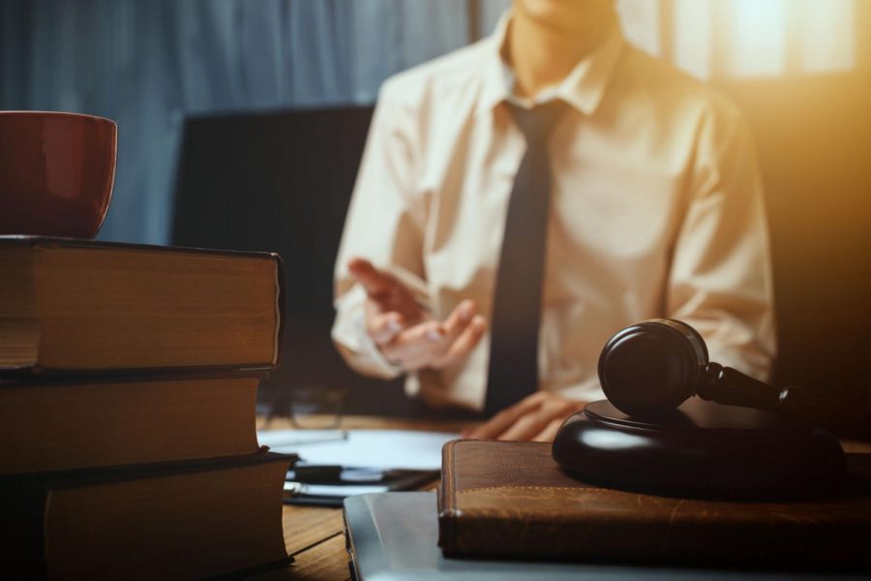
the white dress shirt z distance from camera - 1.254m
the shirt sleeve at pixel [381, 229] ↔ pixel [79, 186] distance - 0.645m
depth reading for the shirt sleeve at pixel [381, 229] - 1.302m
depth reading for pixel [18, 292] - 0.645m
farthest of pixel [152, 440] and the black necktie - the black necktie
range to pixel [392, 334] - 1.047m
